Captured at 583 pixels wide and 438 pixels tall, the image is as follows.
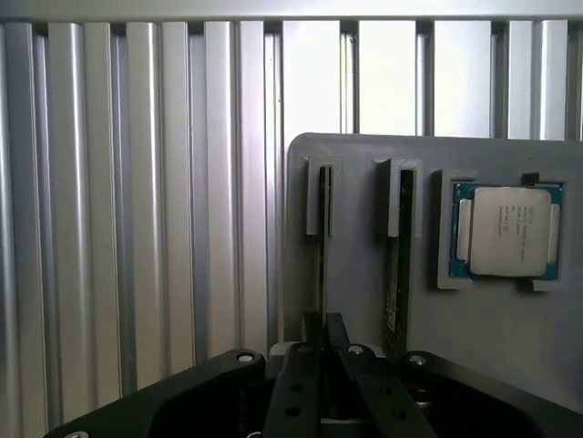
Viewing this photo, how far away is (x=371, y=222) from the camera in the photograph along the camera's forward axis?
0.182 metres

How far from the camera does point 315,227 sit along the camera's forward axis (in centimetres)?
16.1

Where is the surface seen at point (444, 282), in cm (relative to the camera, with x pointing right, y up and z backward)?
(7.4, -2.9, -17.3)

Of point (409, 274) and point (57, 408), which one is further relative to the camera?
point (57, 408)

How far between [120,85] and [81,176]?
5.3 centimetres

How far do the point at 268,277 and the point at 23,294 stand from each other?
13.1cm

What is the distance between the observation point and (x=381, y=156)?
0.181m

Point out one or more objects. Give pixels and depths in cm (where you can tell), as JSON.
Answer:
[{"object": "slatted metal table", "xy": [138, 182], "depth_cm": 18.8}, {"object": "grey holder", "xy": [364, 155], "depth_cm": 18.1}, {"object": "ram", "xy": [323, 237]}, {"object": "CPU", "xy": [507, 231], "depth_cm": 16.8}]

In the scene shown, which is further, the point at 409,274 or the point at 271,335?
the point at 271,335

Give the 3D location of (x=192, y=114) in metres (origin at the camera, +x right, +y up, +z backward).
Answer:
(-0.052, 0.057, -0.189)

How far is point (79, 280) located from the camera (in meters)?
0.189

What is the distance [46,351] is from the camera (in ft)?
0.626

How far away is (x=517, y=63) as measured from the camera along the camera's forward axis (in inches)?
7.43

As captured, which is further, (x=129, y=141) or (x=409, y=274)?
(x=129, y=141)

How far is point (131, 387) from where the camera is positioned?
0.192 metres

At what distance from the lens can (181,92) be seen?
0.616ft

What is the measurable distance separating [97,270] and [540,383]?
0.241 meters

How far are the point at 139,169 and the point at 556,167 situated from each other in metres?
0.216
